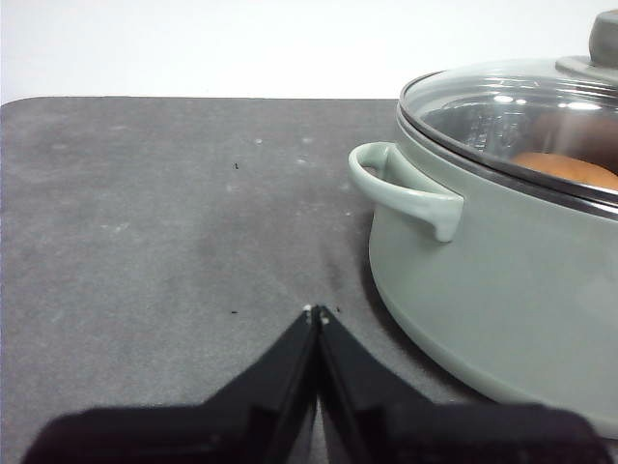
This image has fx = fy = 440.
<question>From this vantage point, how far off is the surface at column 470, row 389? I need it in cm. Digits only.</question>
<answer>25.9</answer>
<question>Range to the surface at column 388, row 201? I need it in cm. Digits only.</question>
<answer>20.8</answer>
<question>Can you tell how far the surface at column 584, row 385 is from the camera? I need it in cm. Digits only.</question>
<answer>19.4</answer>
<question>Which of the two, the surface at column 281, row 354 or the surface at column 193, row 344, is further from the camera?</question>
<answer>surface at column 193, row 344</answer>
